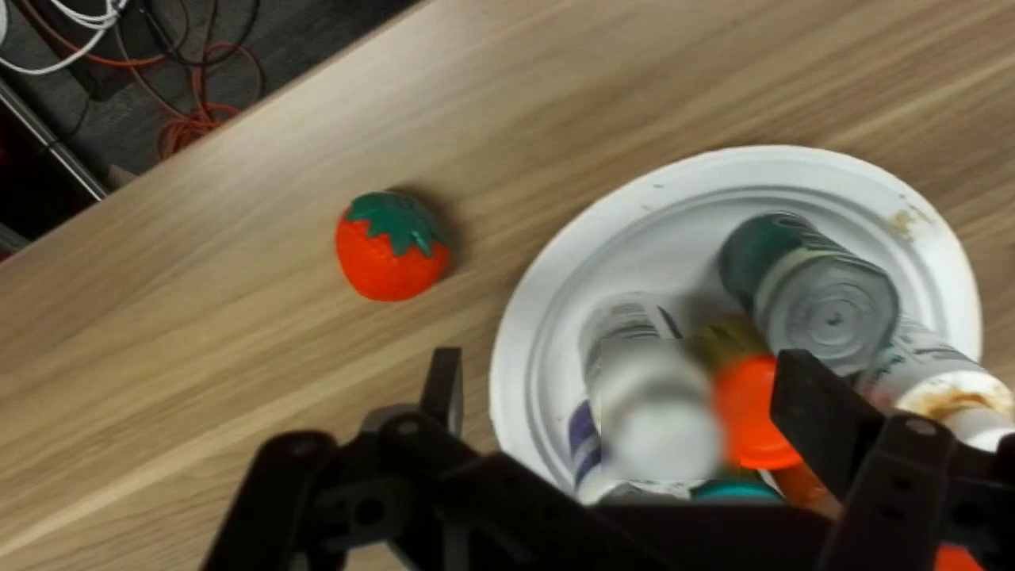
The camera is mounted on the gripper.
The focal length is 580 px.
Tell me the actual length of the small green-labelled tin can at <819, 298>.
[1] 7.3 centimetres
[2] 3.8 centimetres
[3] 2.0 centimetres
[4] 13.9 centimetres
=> [1]
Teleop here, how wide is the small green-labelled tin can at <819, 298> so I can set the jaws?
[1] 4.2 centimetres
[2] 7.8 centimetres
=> [1]
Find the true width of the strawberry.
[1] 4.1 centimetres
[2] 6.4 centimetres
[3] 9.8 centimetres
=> [1]
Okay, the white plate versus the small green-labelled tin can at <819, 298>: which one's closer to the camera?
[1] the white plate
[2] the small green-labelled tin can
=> [2]
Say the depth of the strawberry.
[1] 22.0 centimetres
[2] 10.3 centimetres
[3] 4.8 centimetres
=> [1]
